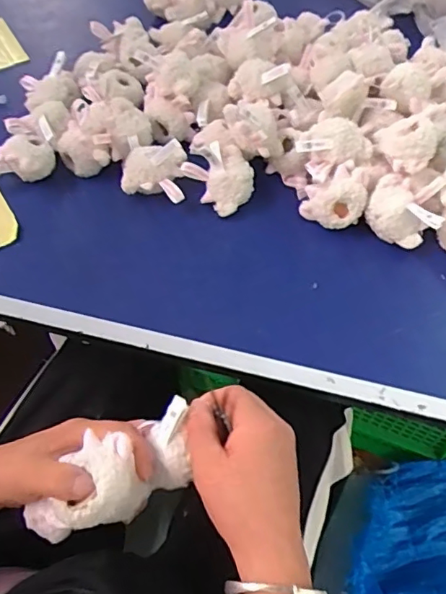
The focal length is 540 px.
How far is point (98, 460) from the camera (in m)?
0.369
